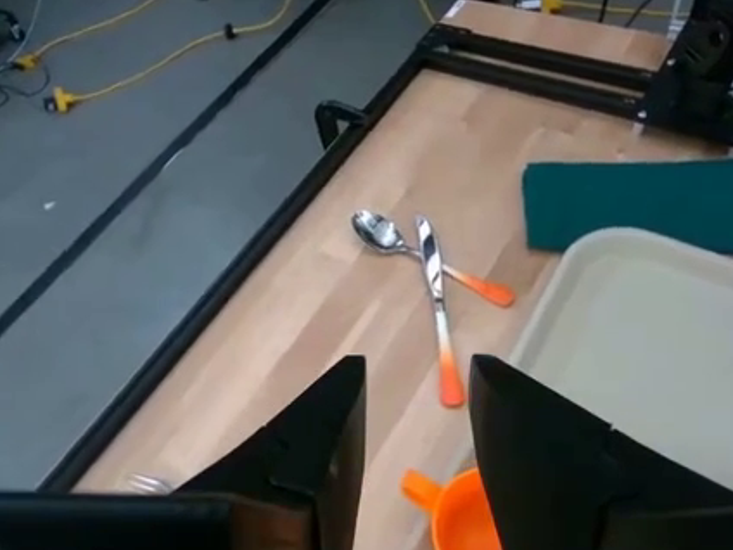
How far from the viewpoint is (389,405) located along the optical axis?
54.2 cm

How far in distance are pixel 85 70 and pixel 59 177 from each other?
2.426 ft

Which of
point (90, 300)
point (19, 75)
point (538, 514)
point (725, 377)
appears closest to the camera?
point (538, 514)

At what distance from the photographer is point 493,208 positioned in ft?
2.18

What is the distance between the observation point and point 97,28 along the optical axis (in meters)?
2.85

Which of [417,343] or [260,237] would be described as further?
[260,237]

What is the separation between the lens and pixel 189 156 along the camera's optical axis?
2.17m

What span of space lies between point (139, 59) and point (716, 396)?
2773mm

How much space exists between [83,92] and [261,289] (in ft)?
7.84

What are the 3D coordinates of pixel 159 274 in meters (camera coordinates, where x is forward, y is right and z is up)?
(1.847, -0.690, 0.002)

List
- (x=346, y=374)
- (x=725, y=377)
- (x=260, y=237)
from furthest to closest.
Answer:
(x=260, y=237) → (x=725, y=377) → (x=346, y=374)

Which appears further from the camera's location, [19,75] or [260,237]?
[19,75]

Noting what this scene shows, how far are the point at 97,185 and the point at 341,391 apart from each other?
2337mm

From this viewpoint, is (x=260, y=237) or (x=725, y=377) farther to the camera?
(x=260, y=237)

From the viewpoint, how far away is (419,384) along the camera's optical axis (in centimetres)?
55.0

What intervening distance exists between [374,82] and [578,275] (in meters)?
1.84

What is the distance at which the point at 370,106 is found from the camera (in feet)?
2.54

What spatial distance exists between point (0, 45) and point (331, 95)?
1955 millimetres

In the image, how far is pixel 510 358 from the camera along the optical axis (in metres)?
0.54

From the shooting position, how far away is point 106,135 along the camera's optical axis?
2.32 m

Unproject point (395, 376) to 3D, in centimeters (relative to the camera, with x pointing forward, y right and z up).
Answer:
(55.9, 2.8, -10.1)

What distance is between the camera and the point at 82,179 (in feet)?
7.15

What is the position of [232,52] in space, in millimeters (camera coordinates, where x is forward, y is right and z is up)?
(2532, -610, 1009)
